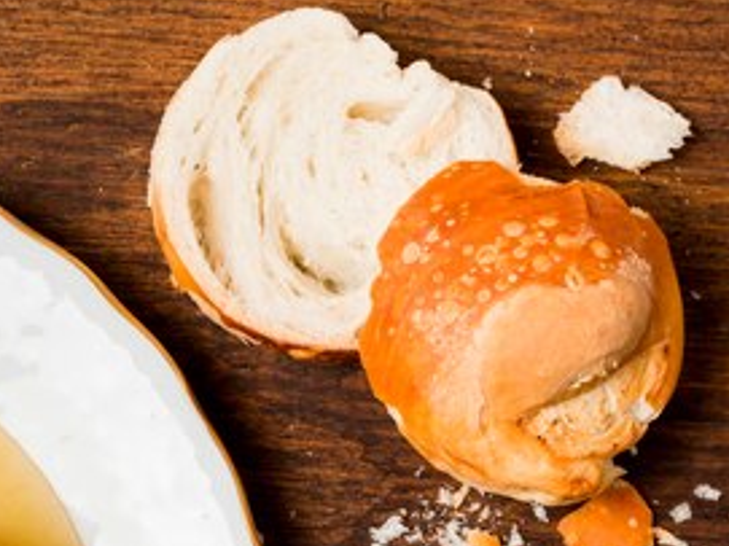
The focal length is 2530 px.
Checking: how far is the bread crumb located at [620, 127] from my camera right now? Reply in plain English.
I'd estimate 48.1 centimeters.

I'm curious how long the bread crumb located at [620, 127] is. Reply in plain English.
Around 2.5 centimeters, longest side.

